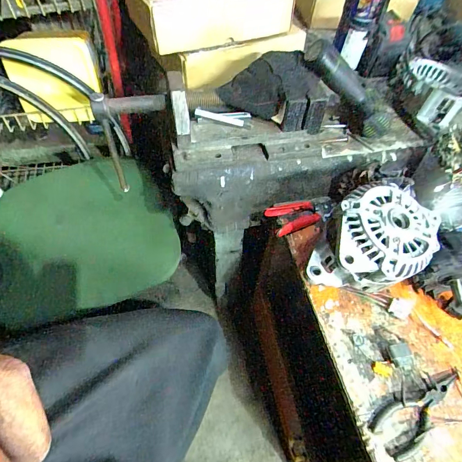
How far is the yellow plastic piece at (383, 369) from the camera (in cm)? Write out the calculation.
Opposite edges: (371, 368), (393, 368)
True span across the line of sight ≈ 2.9 cm
Span in the image = 393 - 371 = 22 px
Focal length ≈ 340 px
Depth = focal length · true span / span in the image = 340 · 2.9 / 22 = 44.8 cm
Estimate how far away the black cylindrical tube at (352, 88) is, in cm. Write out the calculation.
Opposite edges: (316, 41), (381, 136)
True span across the line of sight ≈ 19.7 cm
Span in the image = √((381 - 316)² + (136 - 41)²) = 115 px
Depth = focal length · true span / span in the image = 340 · 19.7 / 115 = 58.2 cm
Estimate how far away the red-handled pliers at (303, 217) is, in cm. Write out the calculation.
Opposite edges: (263, 215), (334, 204)
True span across the line of sight ≈ 12.8 cm
Span in the image = √((334 - 263)² + (215 - 204)²) = 72 px
Depth = focal length · true span / span in the image = 340 · 12.8 / 72 = 60.4 cm
